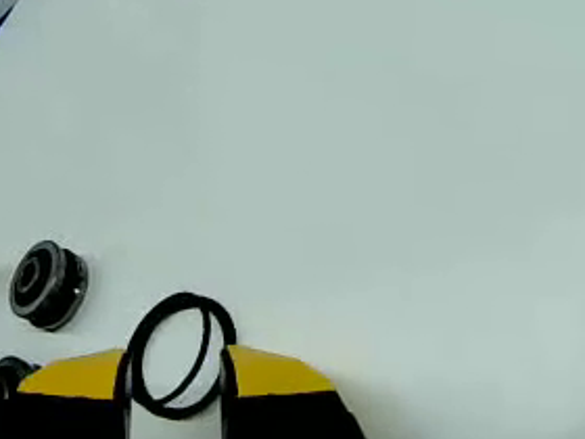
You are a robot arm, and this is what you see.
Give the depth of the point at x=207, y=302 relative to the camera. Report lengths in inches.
Approx. 6.0 inches.

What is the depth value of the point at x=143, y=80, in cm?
Approx. 25.9 centimeters.

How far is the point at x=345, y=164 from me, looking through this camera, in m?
Approx. 0.156 meters.

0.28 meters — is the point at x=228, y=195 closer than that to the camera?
Yes.

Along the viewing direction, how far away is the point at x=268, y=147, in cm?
Approx. 17.8 centimeters.

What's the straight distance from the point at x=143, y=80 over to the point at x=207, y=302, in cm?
Approx. 17.2 centimeters.

